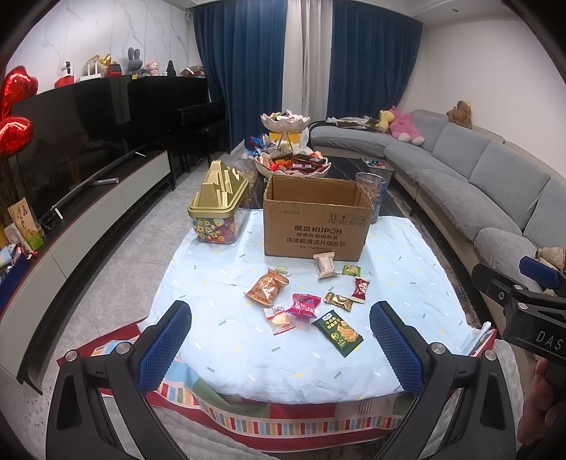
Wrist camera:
distance camera pixel (306, 330)
Use cm. -> 37.0 cm.
How far is pixel (245, 233) from where the picture was taken? Use cm. -> 59.6 cm.
What distance is pixel (368, 151) from the camera at? Use cm. -> 189.4 cm.
Calculate the distance from pixel (348, 79) to pixel (306, 330). Use cm. -> 295.0 cm.
From where the camera sits, does pixel (120, 268) lie nearer than pixel (181, 166)? Answer yes or no. -> Yes.
Depth-wise, pixel (154, 315) or pixel (348, 79): which comes first? -> Pixel (154, 315).
Give me the direct distance from pixel (120, 268) to pixel (245, 233). Use cm. -> 94.9 cm.
